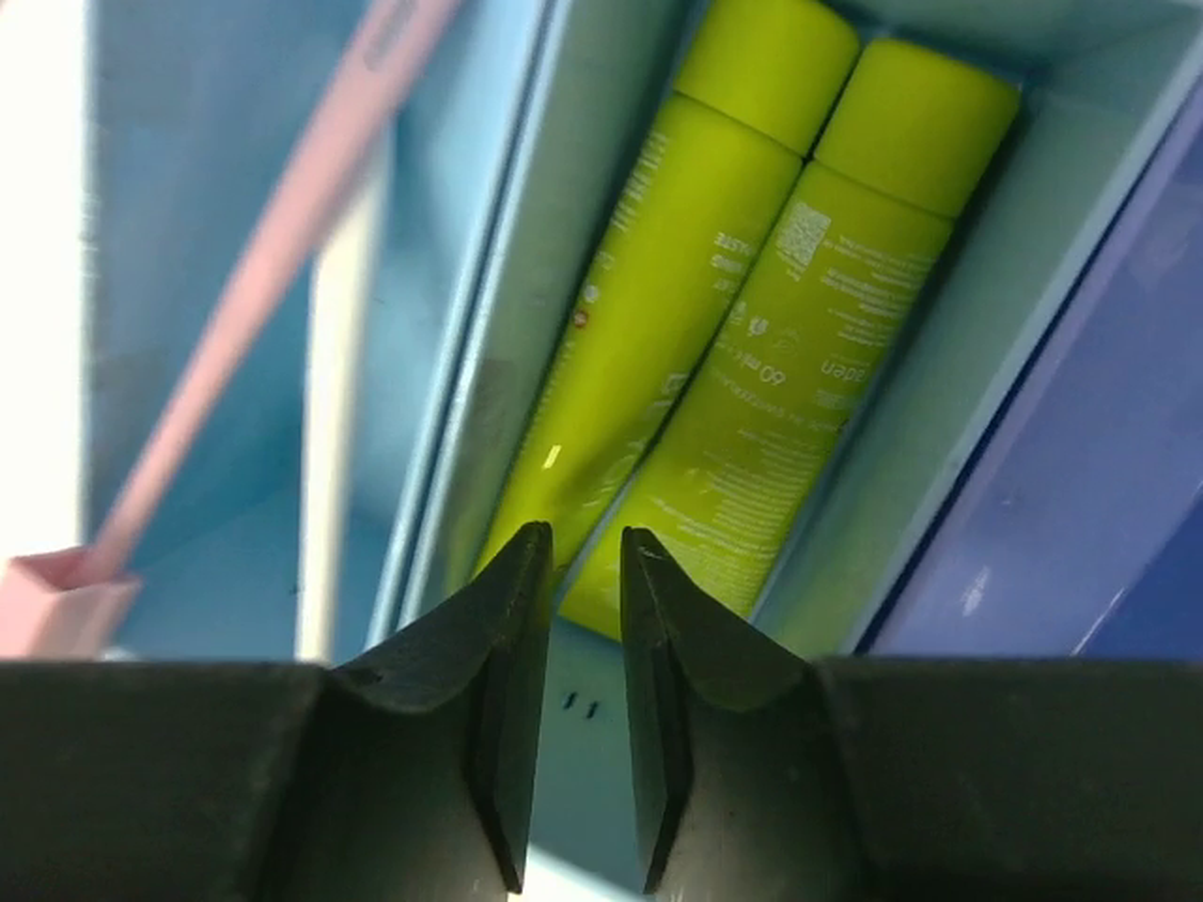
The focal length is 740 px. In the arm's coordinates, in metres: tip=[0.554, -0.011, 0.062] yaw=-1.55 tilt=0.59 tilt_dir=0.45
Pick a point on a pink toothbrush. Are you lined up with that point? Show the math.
Pink toothbrush: pixel (64, 600)
Where the gripper would land: (607, 504)
Error right in the image ≈ -0.091 m
Error up in the image ≈ -0.006 m
Image right, in the arm's axes = (cos(yaw), sin(yaw)) = (cos(-1.55), sin(-1.55)) = (0.021, -1.000)
Image up, in the arm's axes = (-sin(yaw), cos(yaw)) = (1.000, 0.021)
Move = error right · image right + error up · image up = -0.091 · (0.021, -1.000) + (-0.006) · (1.000, 0.021) = (-0.008, 0.091) m
Goal = tip + move = (0.554, -0.011) + (-0.008, 0.091) = (0.546, 0.080) m
Length of the move = √((-0.008)² + 0.091²) = 0.091 m
Lined up (within 0.02 m)? 0.091 ≥ 0.02, so no
